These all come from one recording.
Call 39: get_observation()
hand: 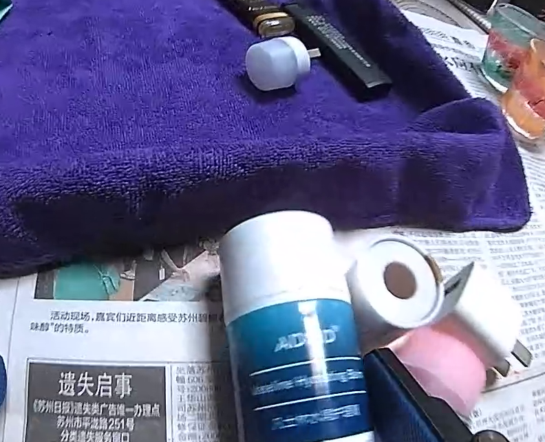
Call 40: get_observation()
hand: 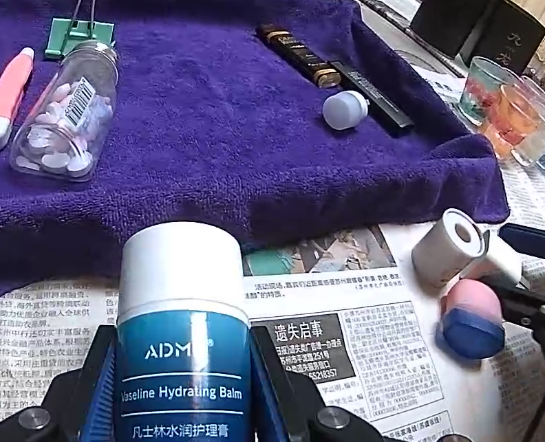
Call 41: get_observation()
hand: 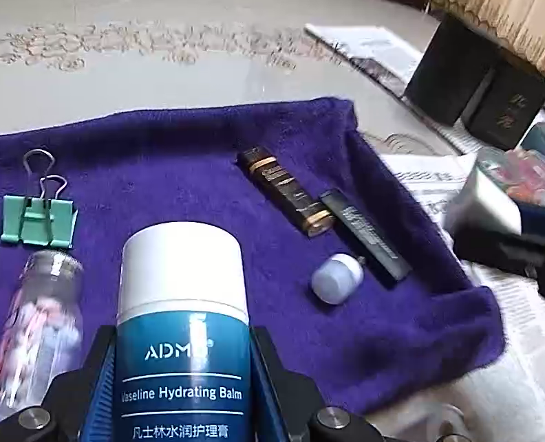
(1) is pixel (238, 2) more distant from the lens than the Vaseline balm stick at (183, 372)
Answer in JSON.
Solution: {"result": true}
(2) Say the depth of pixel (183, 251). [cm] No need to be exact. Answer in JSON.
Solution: {"result_cm": 10}
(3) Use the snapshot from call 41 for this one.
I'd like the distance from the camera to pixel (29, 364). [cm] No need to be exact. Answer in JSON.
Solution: {"result_cm": 14}
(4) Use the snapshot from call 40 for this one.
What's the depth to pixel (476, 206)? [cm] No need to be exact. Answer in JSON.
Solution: {"result_cm": 26}
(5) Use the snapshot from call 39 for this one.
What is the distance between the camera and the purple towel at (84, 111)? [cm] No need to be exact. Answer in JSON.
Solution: {"result_cm": 16}
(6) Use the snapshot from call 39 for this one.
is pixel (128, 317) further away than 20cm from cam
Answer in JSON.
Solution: {"result": false}
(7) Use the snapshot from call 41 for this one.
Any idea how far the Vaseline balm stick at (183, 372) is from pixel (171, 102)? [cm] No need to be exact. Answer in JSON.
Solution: {"result_cm": 29}
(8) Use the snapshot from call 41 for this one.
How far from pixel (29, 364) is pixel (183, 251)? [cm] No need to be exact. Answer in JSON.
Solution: {"result_cm": 9}
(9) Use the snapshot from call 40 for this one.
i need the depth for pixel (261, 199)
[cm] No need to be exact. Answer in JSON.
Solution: {"result_cm": 16}
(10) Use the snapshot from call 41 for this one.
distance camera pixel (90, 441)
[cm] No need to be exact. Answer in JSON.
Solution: {"result_cm": 7}
